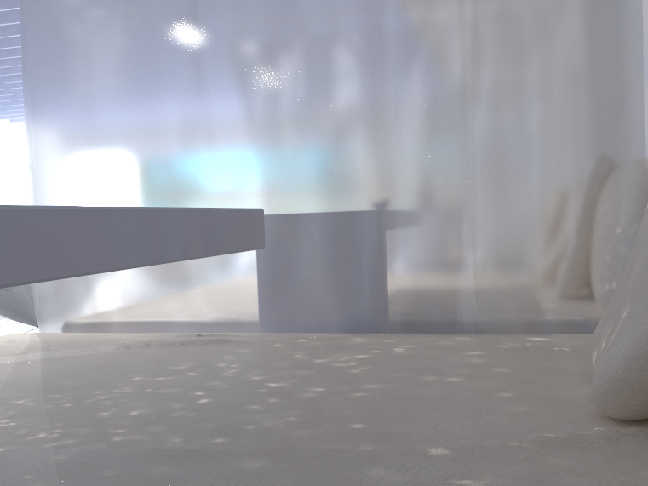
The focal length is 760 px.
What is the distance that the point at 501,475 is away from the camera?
3.03 feet

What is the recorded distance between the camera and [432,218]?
223 centimetres

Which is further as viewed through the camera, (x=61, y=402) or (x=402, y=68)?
(x=402, y=68)

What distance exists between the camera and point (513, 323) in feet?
7.18

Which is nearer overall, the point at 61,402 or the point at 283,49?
the point at 61,402

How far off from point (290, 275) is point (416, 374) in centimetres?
86

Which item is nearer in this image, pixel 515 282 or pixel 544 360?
pixel 544 360

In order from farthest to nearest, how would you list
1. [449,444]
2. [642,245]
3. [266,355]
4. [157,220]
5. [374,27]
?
[374,27]
[266,355]
[642,245]
[449,444]
[157,220]

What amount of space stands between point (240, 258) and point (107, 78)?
0.76 metres

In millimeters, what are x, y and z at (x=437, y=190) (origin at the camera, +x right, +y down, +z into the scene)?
(333, -156, 2230)

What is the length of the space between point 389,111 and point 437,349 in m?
0.81

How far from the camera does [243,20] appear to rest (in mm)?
2345

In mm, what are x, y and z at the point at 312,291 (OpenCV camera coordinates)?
(-38, 150, 2352)

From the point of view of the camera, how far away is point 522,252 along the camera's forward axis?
220 cm

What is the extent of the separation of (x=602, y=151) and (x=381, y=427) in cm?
130

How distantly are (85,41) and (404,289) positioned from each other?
135cm

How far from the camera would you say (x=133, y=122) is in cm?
247

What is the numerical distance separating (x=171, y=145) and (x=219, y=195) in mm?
229

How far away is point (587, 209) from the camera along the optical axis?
215cm

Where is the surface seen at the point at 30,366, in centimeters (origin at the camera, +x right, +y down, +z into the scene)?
(-70, 29, 178)

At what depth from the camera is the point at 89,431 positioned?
1.20 metres

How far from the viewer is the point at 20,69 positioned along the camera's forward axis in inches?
318

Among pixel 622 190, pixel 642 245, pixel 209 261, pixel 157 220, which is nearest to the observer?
pixel 157 220
